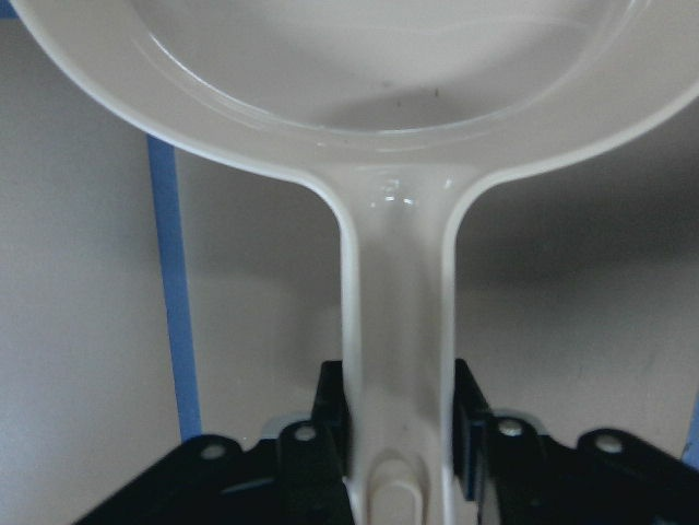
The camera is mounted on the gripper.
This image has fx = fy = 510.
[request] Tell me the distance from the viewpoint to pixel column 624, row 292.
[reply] About 22 cm.
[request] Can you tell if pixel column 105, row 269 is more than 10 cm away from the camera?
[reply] yes
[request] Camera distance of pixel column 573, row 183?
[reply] It's about 21 cm away.
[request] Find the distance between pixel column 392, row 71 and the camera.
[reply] Close to 19 cm.
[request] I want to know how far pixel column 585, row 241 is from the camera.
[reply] The camera is 21 cm from pixel column 585, row 241.
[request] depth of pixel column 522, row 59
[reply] It's about 19 cm away.
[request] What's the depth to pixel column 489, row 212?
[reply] 21 cm.
